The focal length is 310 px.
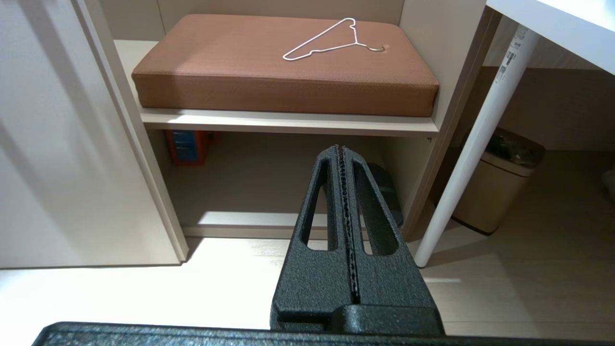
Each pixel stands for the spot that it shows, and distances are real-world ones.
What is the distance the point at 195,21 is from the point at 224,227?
0.62m

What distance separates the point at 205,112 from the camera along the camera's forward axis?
718 mm

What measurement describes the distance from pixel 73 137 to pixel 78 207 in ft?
0.69

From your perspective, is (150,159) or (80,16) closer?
(80,16)

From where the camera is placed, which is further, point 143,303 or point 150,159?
point 143,303

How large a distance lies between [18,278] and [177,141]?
568 millimetres

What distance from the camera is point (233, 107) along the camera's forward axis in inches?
28.49

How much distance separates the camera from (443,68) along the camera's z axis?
67.6 cm

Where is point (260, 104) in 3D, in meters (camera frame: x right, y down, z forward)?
(-0.112, -0.165, 0.718)

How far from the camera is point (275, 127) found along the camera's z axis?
69.8 centimetres

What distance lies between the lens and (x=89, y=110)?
22.14 inches

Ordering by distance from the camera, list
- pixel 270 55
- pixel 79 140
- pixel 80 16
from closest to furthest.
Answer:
pixel 80 16
pixel 79 140
pixel 270 55

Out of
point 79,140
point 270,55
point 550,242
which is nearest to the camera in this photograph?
point 79,140

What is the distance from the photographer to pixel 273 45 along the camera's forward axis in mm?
795

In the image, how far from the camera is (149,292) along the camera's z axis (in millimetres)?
835

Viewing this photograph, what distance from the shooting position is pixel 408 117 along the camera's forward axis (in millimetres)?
735

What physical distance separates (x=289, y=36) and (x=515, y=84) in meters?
0.57

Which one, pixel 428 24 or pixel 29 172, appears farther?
pixel 428 24

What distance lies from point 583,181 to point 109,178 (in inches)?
63.28

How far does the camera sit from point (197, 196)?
1.02 meters

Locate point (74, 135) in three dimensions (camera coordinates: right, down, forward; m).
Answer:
(-0.454, -0.078, 0.596)

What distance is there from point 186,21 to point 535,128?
1425 millimetres

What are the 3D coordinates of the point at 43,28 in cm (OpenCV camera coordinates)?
(-40.6, -22.6, 46.9)
